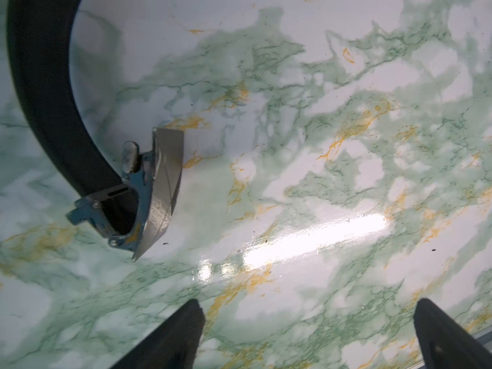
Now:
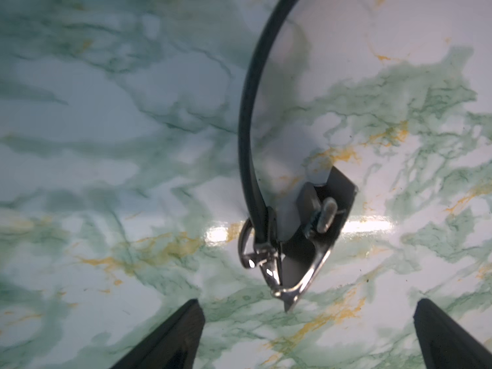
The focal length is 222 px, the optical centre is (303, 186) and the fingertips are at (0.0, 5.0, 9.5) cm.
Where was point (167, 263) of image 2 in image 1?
[44, 257]
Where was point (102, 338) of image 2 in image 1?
out of view
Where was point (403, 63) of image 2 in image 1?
[218, 32]
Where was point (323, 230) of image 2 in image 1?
[129, 170]
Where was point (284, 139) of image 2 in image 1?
[126, 118]
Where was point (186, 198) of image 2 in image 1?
[45, 189]
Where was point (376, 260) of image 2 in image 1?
[267, 219]
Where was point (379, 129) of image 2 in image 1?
[218, 93]
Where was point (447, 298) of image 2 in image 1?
[363, 246]
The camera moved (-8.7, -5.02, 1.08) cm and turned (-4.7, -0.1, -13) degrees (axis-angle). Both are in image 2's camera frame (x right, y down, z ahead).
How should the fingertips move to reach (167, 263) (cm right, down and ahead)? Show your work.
Same point in image 1: (44, 257)
Lens distortion: small
With the camera's turn undone = (44, 257) rotated by (4.7, 0.1, 13) degrees = (41, 179)
Disparity in x = 41 − 167 = -126 px
Pixels from centre = 41 − 303 = -262 px
Depth = (focal length × move right − pixels from centre × move ahead) / disparity = (222 × (-8.7) − (-262) × 1.08) / (-126) = (-1931.4 − (-282.96)) / (-126) = -1648.44 / (-126) = 13.1 cm
Right of the camera ≈ -8.1 cm
Down from the camera ≈ 4.3 cm
From the fingertips = (right, down, depth) − fingertips = (-8.1, 4.3, 13.1) − (0.0, 5.0, 9.5) = (-8.1, -0.7, 3.6) cm
Would the fingertips close on that exact spot? no
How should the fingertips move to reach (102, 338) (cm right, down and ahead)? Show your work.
Same point in image 1: out of view, so can't triangulate
Depth ≈ 13.7 cm
Right of the camera ≈ -12.5 cm
Down from the camera ≈ 8.9 cm
From the fingertips = (right, down, depth) − fingertips = (-12.5, 8.9, 13.7) − (0.0, 5.0, 9.5) = (-12.5, 3.9, 4.2) cm
Would the fingertips close on that exact spot? no
